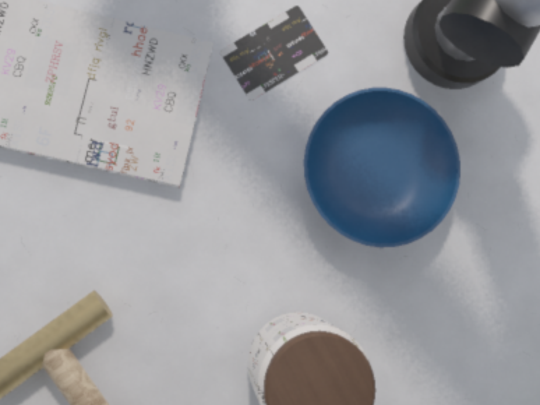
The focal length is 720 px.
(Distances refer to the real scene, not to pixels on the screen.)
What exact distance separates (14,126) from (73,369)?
0.675ft

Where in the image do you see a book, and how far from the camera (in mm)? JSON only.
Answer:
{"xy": [85, 90], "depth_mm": 616}

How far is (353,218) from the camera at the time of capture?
25.16 inches

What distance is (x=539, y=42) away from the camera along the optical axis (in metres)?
0.68

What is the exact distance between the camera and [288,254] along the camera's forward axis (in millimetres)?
643

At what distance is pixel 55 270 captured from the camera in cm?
62.1

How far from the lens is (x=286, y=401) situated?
517mm

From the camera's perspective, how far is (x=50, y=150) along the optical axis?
2.003 ft

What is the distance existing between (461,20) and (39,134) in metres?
0.35

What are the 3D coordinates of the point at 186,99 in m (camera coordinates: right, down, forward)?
(-0.073, -0.089, 0.625)

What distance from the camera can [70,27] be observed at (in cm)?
61.7

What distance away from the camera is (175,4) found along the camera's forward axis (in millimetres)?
643

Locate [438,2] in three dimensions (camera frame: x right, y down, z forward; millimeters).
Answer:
(150, -179, 634)

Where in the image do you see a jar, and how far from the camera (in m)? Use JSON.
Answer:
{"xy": [311, 380], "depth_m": 0.520}
